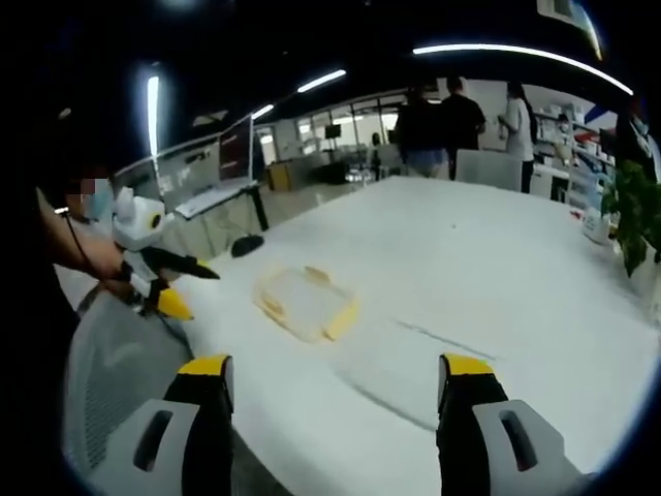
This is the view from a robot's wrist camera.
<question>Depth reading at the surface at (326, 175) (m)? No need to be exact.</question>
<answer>The surface at (326, 175) has a depth from the camera of 5.19 m.</answer>
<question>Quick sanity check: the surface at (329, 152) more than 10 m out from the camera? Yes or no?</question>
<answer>No</answer>
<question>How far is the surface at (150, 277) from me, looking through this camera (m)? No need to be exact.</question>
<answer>The distance from the camera to the surface at (150, 277) is 0.21 m.</answer>
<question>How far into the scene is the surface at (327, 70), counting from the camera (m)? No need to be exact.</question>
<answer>From the lens, the surface at (327, 70) is about 3.74 m away.</answer>
